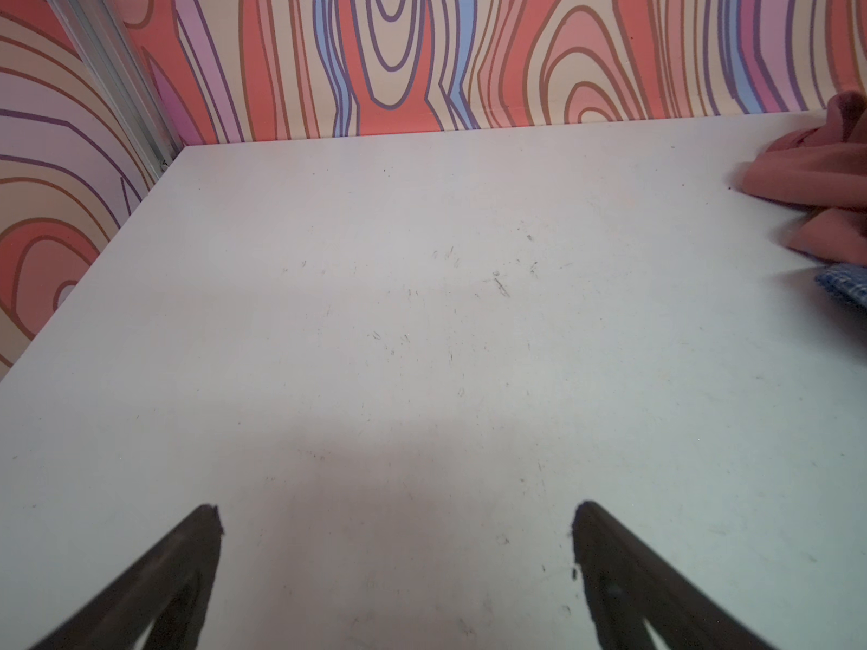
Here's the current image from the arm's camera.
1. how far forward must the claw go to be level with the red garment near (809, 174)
19.1 centimetres or so.
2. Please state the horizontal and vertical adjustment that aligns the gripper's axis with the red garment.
Move the gripper 27.9 centimetres to the right and 6.1 centimetres up.
